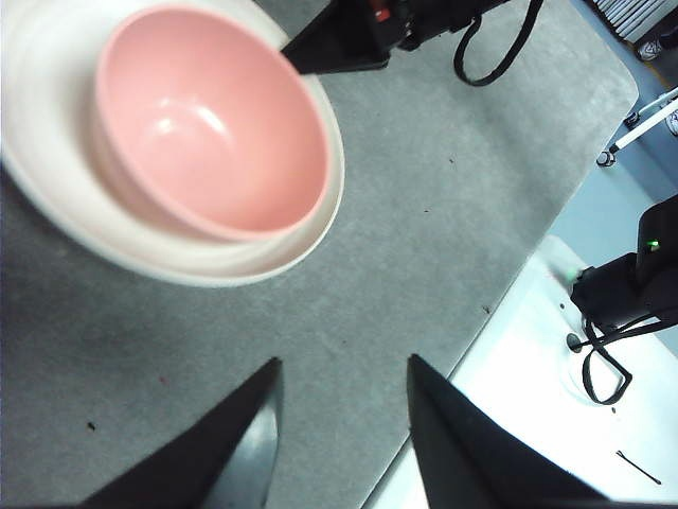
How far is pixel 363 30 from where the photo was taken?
308 millimetres

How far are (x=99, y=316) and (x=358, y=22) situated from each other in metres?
0.242

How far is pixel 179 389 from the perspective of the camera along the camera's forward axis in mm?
294

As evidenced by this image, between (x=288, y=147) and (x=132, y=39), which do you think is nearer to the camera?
(x=132, y=39)

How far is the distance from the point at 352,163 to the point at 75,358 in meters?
0.268

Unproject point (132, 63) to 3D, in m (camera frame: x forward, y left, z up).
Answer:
(0.266, 0.117, 0.105)

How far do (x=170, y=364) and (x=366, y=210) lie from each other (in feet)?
0.680

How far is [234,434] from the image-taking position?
8.4 cm

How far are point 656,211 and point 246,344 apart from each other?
404 mm

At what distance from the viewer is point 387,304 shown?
39.3cm

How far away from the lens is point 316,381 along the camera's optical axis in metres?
0.338

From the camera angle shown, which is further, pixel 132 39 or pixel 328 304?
pixel 328 304

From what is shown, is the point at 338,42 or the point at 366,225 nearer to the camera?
the point at 338,42

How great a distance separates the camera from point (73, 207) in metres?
0.236

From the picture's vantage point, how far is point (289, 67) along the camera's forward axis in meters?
0.298

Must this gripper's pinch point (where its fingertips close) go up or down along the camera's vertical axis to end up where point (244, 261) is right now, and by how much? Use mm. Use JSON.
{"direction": "up", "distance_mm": 26}

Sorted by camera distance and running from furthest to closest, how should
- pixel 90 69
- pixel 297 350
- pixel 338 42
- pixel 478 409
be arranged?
pixel 297 350, pixel 338 42, pixel 90 69, pixel 478 409

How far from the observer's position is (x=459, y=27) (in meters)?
0.327

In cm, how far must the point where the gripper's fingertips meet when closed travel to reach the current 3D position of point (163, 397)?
20.6

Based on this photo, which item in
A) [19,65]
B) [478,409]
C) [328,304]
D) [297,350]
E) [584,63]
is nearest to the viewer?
[478,409]

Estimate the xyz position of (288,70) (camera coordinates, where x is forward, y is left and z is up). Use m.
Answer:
(0.297, 0.036, 0.114)

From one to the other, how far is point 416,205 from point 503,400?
0.618ft

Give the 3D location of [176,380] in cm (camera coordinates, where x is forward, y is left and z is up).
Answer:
(29.5, 10.4, -7.6)

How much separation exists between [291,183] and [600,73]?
0.671 metres

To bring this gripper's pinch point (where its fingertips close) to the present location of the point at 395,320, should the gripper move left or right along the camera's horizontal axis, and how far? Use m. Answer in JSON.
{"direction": "right", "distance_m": 0.039}

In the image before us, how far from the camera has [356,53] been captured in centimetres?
31.5

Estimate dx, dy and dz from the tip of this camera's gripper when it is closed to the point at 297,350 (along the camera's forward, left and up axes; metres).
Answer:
(0.217, 0.036, -0.038)
